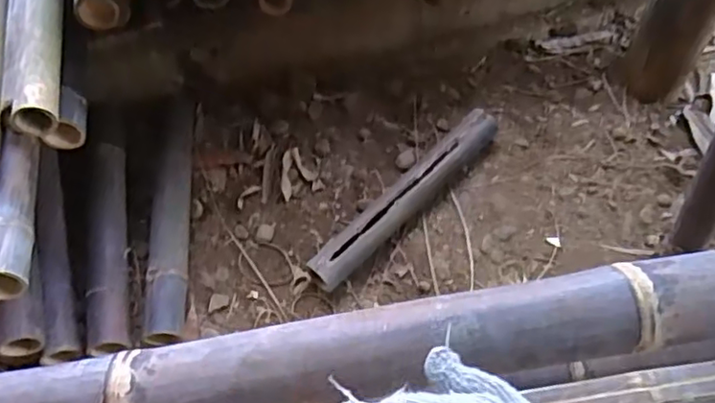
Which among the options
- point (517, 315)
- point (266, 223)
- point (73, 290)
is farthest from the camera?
point (266, 223)

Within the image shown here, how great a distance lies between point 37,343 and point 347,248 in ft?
1.595

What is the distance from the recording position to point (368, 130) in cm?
121.3

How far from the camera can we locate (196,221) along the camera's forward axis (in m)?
1.107

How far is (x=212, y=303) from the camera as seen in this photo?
103.0cm

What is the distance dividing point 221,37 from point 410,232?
52.7 cm

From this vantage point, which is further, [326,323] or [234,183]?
[234,183]

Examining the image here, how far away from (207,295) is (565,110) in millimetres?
753

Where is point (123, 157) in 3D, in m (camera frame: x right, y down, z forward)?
(-0.431, -0.080, 1.140)

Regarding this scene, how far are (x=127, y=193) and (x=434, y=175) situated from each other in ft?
1.801

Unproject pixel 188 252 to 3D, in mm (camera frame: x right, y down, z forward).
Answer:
(-290, 88, 1063)

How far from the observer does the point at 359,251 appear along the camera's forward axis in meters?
1.034

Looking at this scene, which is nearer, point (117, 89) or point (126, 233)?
point (126, 233)

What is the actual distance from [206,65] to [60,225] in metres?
0.402

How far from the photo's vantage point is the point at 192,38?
3.851 feet

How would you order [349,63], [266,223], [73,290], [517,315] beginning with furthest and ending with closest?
1. [349,63]
2. [266,223]
3. [73,290]
4. [517,315]

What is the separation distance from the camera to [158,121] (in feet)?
3.914

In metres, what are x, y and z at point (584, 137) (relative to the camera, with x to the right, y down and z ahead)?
(0.426, -0.120, 1.165)

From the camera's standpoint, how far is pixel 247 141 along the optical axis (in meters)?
1.201

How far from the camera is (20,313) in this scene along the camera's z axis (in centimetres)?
90.3

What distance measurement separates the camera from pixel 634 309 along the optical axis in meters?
0.481

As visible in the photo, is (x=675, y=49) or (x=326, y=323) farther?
(x=675, y=49)

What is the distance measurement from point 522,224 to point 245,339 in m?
0.724
